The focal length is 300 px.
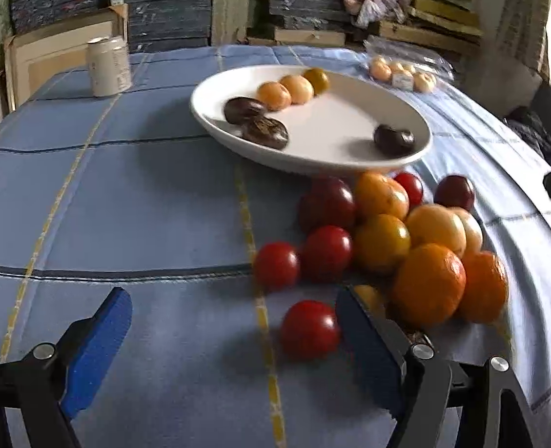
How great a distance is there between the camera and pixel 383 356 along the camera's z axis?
7.6 cm

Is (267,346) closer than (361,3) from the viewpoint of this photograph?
Yes

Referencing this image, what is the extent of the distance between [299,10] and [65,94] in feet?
3.82

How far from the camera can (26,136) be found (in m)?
0.26

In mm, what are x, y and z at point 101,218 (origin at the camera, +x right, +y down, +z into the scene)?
(-128, -3, 196)

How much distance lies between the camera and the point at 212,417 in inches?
4.61

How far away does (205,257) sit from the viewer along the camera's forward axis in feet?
0.60

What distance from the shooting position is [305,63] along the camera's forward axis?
51.4 centimetres

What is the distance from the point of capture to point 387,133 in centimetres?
26.3

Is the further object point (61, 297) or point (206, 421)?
point (61, 297)

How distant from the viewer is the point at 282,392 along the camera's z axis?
0.13 meters

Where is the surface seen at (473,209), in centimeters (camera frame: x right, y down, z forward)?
(19.2, -1.1, 24.4)

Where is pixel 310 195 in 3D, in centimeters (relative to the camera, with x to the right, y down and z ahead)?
(2.2, -1.8, 18.9)

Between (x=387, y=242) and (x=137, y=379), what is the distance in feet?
0.50

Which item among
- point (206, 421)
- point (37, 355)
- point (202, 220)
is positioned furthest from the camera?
point (202, 220)

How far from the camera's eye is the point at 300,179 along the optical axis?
250 millimetres

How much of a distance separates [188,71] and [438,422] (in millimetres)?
524

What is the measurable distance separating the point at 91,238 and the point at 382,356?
192mm

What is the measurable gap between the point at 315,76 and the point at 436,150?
0.18 m

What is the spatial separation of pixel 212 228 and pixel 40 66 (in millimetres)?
1394

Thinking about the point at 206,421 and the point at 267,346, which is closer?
the point at 206,421

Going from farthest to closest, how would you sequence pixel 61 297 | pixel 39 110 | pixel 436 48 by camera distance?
pixel 436 48, pixel 39 110, pixel 61 297

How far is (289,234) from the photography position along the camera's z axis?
0.21 meters
